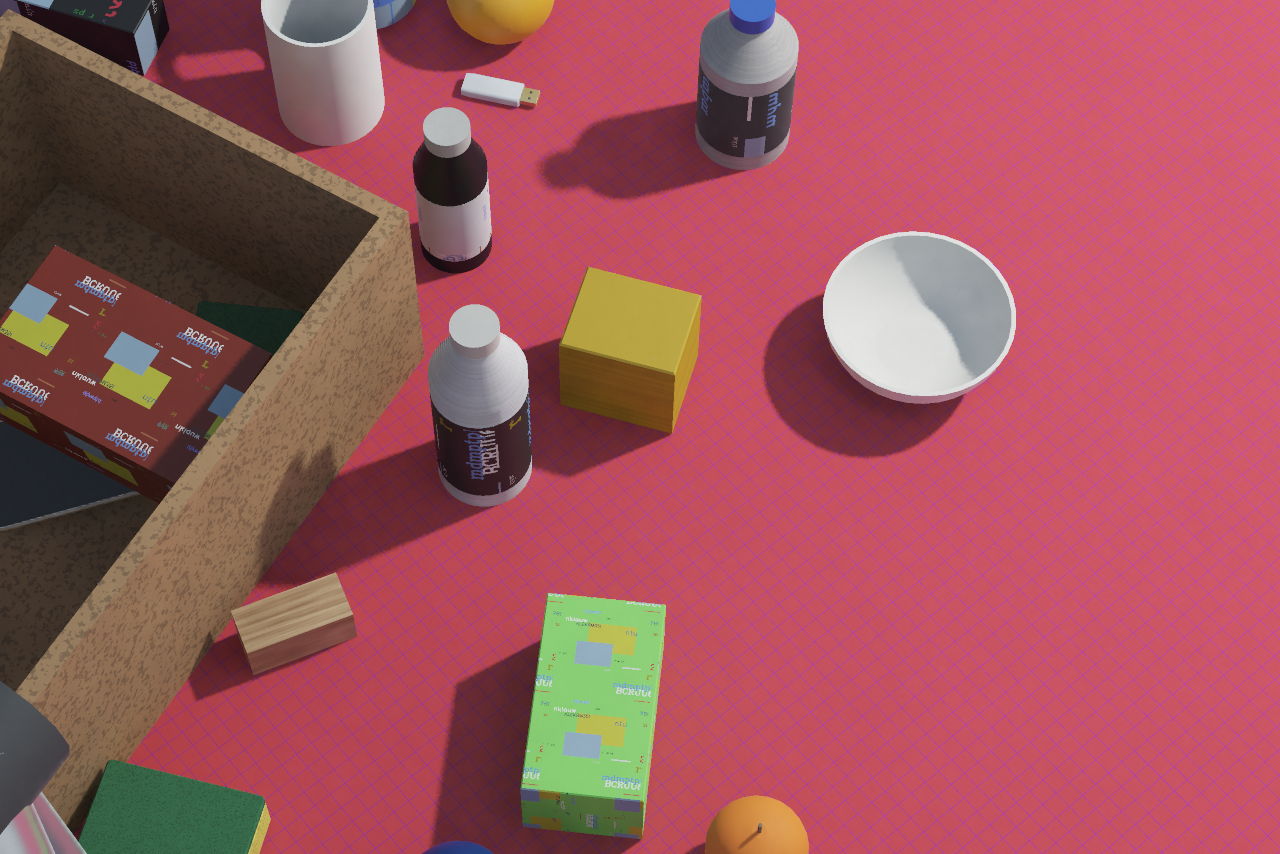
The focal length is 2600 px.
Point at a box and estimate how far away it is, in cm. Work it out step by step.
Position in the image: (117, 373)
Edges: (73, 457), (157, 297)
Apparent size = sqrt((157 - 73)^2 + (457 - 297)^2) = 181 px
Actual size: about 11.2 cm
Distance = focal length * actual size / apparent size = 2600 * 11.2 / 181 = 160.9 cm
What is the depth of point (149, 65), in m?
1.832
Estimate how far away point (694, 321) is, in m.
1.655
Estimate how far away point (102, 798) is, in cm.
152.8
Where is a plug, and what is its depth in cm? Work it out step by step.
Position in the image: (499, 90)
Edges: (463, 83), (538, 99)
Apparent size = sqrt((538 - 463)^2 + (99 - 83)^2) = 77 px
Actual size: about 5.4 cm
Distance = focal length * actual size / apparent size = 2600 * 5.4 / 77 = 182.3 cm
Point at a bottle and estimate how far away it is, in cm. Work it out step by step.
Position in the image: (746, 85)
Edges: (698, 81), (794, 87)
Apparent size = sqrt((794 - 698)^2 + (87 - 81)^2) = 96 px
Actual size: about 6.4 cm
Distance = focal length * actual size / apparent size = 2600 * 6.4 / 96 = 173.3 cm
